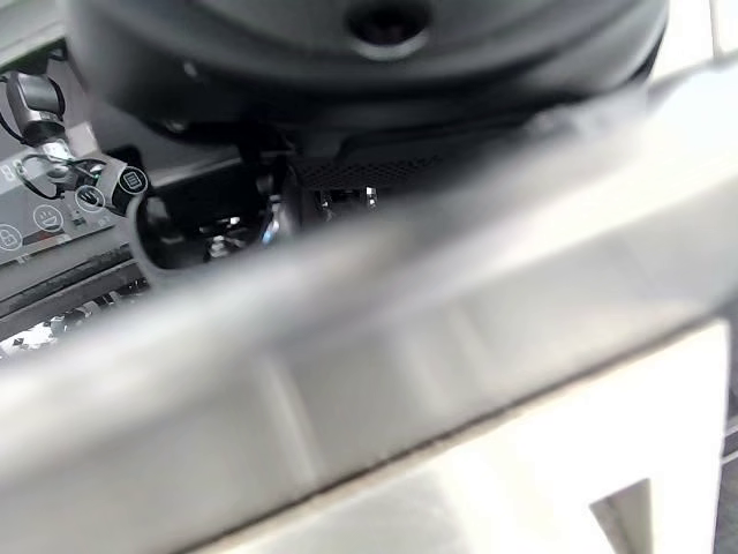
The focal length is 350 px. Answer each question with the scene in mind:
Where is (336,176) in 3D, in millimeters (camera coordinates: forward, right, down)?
(64, -6, -21)

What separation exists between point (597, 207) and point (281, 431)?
45 millimetres

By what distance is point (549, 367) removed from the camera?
4.2 cm

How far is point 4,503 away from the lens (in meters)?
0.036

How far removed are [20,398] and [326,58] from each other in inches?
1.92

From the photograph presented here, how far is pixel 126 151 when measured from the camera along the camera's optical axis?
0.049 meters

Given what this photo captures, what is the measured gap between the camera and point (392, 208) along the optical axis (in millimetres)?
42

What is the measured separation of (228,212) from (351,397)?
4.5 centimetres

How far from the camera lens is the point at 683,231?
0.137 ft

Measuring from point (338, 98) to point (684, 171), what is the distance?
0.042 meters

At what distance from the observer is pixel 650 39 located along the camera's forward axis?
42 millimetres

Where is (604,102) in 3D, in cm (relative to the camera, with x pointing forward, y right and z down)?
(4.6, 3.2, -2.5)

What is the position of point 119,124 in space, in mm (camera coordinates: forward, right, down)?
(47, -33, -22)

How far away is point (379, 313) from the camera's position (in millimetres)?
40

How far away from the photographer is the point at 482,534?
0.242ft

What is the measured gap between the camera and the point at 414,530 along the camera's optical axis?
0.050m

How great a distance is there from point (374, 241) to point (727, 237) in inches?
1.70
